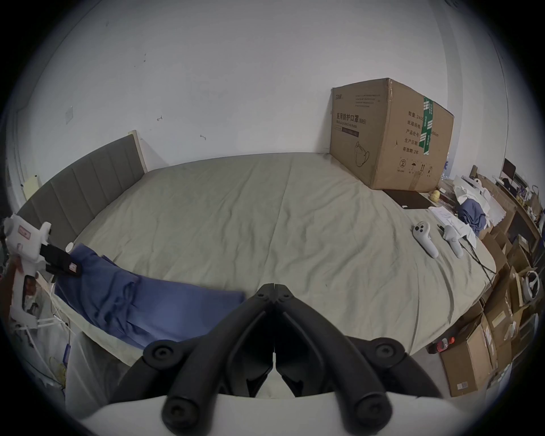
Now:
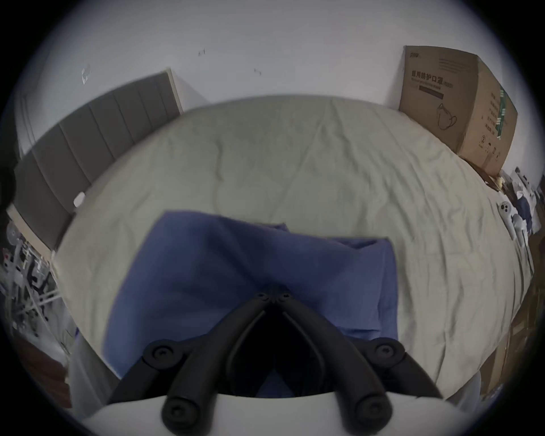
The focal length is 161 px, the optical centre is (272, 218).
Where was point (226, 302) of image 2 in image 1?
[143, 301]
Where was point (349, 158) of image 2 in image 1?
[216, 233]
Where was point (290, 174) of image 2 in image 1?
[179, 248]
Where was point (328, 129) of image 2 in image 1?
[221, 206]
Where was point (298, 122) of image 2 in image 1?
[205, 201]
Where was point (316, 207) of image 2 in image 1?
[182, 266]
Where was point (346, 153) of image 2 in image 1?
[218, 228]
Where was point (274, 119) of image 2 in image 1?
[192, 199]
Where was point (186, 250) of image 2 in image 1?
[132, 283]
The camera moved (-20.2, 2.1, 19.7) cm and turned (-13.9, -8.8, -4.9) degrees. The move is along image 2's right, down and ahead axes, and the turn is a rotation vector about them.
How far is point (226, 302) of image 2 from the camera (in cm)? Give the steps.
Same point in image 1: (143, 301)
Lens distortion: too large to triangulate
Depth ≈ 10.9 cm
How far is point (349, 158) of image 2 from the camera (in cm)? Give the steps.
Same point in image 1: (216, 233)
Lens distortion: too large to triangulate
Depth ≈ 22.6 cm
